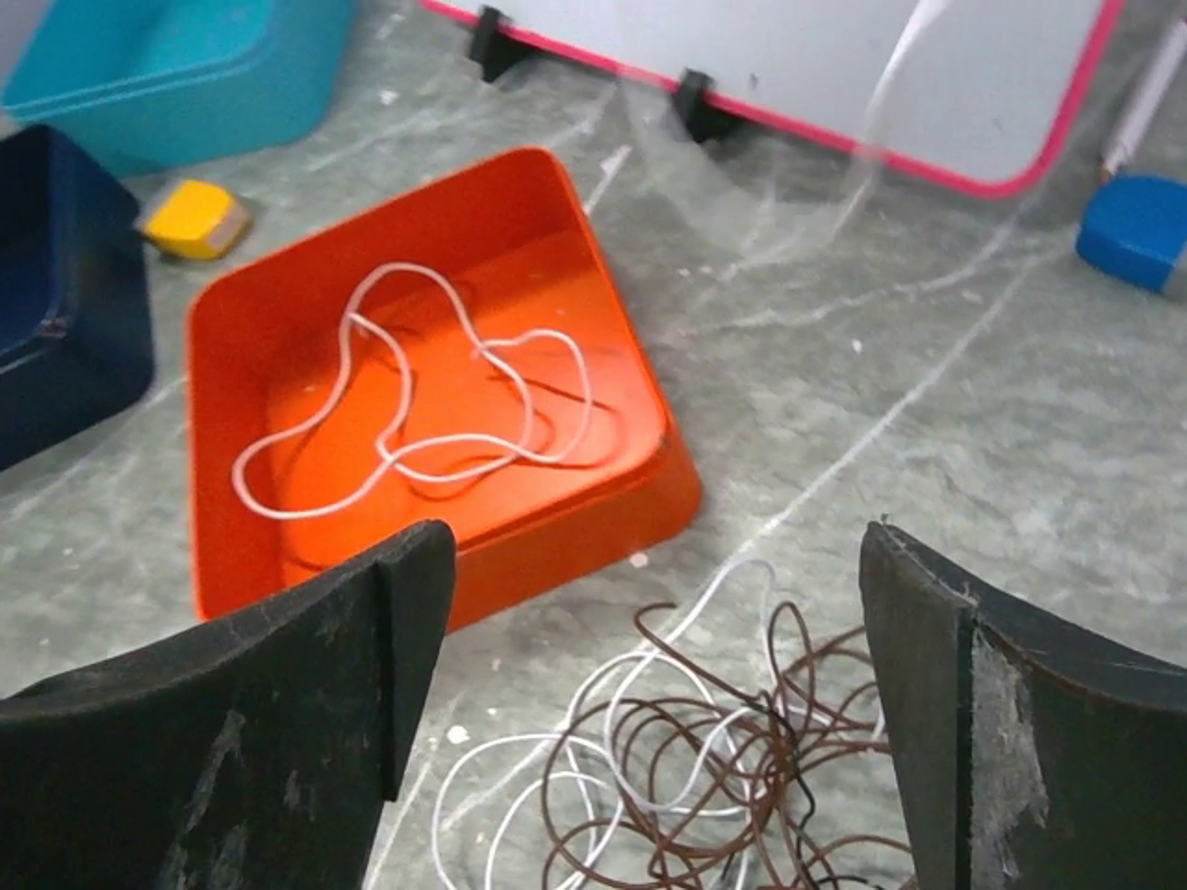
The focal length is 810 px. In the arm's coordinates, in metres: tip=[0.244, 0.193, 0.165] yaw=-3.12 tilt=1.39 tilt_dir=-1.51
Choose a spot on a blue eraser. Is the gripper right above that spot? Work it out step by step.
Blue eraser: at (1154, 223)
Where the gripper would land: (758, 709)
Error right in the image ≈ 0.170 m
Error up in the image ≈ 0.181 m
Image right, in the arm's axes = (cos(yaw), sin(yaw)) = (cos(-3.12), sin(-3.12)) = (-1.000, -0.022)
Image up, in the arm's axes = (-sin(yaw), cos(yaw)) = (0.022, -1.000)
Move = error right × image right + error up × image up = 0.170 × (-1.000, -0.022) + 0.181 × (0.022, -1.000) = (-0.166, -0.185) m
Target = tip + move = (0.244, 0.193) + (-0.166, -0.185) = (0.078, 0.008) m
Distance to move = √((-0.166)² + (-0.185)²) = 0.249 m
Lined up (within 0.02 m)? 0.249 ≥ 0.02, so no
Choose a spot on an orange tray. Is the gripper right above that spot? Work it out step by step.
Orange tray: at (548, 523)
Where the gripper would land: (758, 709)
Error right in the image ≈ -0.067 m
Error up in the image ≈ 0.057 m
Image right, in the arm's axes = (cos(yaw), sin(yaw)) = (cos(-3.12), sin(-3.12)) = (-1.000, -0.022)
Image up, in the arm's axes = (-sin(yaw), cos(yaw)) = (0.022, -1.000)
Move = error right × image right + error up × image up = -0.067 × (-1.000, -0.022) + 0.057 × (0.022, -1.000) = (0.068, -0.056) m
Target = tip + move = (0.244, 0.193) + (0.068, -0.056) = (0.312, 0.137) m
Distance to move = √(0.068² + (-0.056)²) = 0.088 m
Lined up (within 0.02 m)? 0.088 ≥ 0.02, so no
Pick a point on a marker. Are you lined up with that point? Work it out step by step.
Marker: at (1160, 73)
Where the gripper would land: (758, 709)
Error right in the image ≈ 0.202 m
Error up in the image ≈ 0.282 m
Image right, in the arm's axes = (cos(yaw), sin(yaw)) = (cos(-3.12), sin(-3.12)) = (-1.000, -0.022)
Image up, in the arm's axes = (-sin(yaw), cos(yaw)) = (0.022, -1.000)
Move = error right × image right + error up × image up = 0.202 × (-1.000, -0.022) + 0.282 × (0.022, -1.000) = (-0.196, -0.286) m
Target = tip + move = (0.244, 0.193) + (-0.196, -0.286) = (0.048, -0.093) m
Distance to move = √((-0.196)² + (-0.286)²) = 0.347 m
Lined up (within 0.02 m)? 0.347 ≥ 0.02, so no
